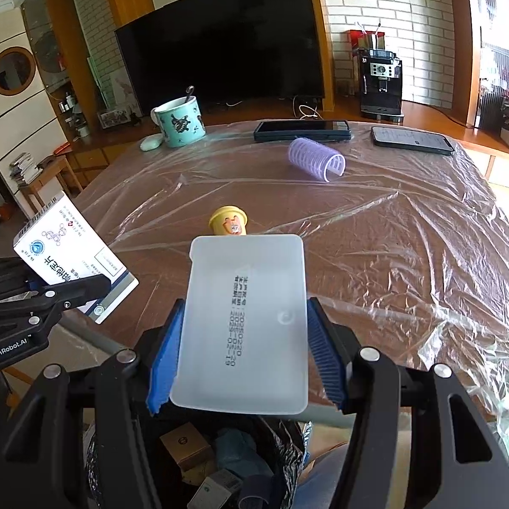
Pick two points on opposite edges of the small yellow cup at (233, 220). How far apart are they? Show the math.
True size: about 3.7 cm
Edges: (209, 220), (248, 220)
Apparent size = 248 - 209 = 39 px
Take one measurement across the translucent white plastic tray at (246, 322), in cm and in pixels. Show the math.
True size: about 5.1 cm
Edges: (182, 324), (307, 324)
Apparent size = 307 - 182 = 125 px
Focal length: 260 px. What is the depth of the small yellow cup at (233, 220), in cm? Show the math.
Depth = focal length * true size / apparent size = 260 * 3.7 / 39 = 24.7 cm
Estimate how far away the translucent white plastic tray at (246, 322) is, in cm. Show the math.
Depth = focal length * true size / apparent size = 260 * 5.1 / 125 = 10.6 cm
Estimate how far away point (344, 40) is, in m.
1.143
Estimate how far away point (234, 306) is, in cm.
10.5
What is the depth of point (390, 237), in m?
0.223
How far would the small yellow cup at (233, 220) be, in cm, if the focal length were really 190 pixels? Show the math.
Depth = focal length * true size / apparent size = 190 * 3.7 / 39 = 18.0 cm
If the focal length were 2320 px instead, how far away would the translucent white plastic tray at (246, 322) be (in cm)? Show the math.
Depth = focal length * true size / apparent size = 2320 * 5.1 / 125 = 94.7 cm
